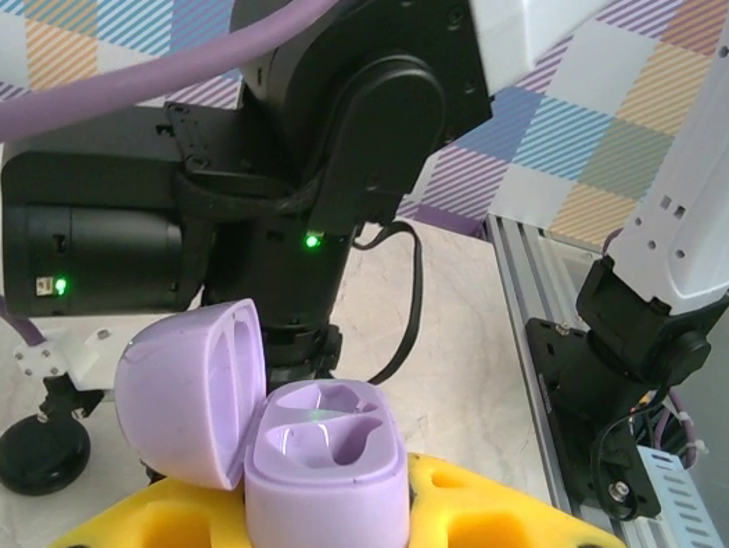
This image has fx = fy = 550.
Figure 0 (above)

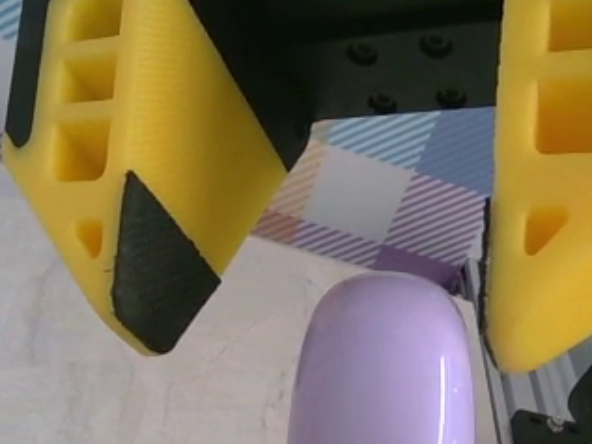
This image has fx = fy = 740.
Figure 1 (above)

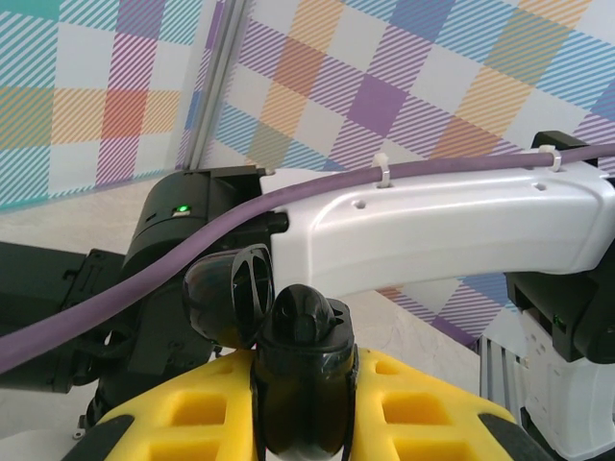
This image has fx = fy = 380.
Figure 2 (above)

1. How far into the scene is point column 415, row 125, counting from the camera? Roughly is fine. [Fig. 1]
Approx. 686 mm
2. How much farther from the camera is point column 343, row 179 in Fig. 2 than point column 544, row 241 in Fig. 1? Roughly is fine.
91 mm
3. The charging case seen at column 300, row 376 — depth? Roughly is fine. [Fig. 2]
Approx. 68 mm
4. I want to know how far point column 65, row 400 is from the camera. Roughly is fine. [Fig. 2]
Approx. 353 mm
